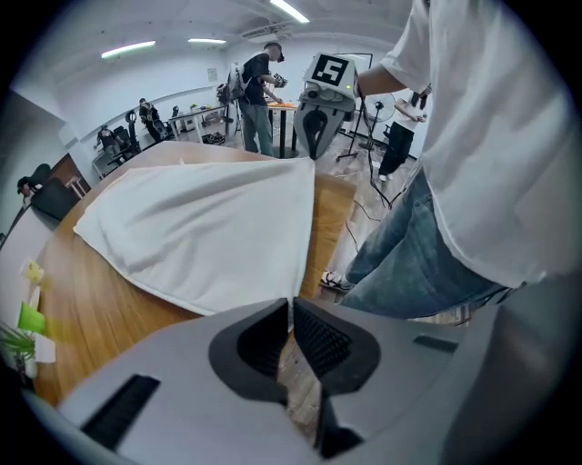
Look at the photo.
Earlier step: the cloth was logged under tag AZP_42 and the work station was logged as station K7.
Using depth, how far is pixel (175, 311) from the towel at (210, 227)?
0.111m.

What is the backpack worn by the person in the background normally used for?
It is used for carrying belongings on the back.

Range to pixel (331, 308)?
0.085m.

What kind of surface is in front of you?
It is a wooden table top.

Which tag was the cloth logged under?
AZP_42

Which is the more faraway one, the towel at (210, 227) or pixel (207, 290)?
The towel at (210, 227).

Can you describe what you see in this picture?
A white cloth is stretched out over a wooden table between my gripper and another gripper held by a person in a white shirt and jeans, with other people in the room behind.

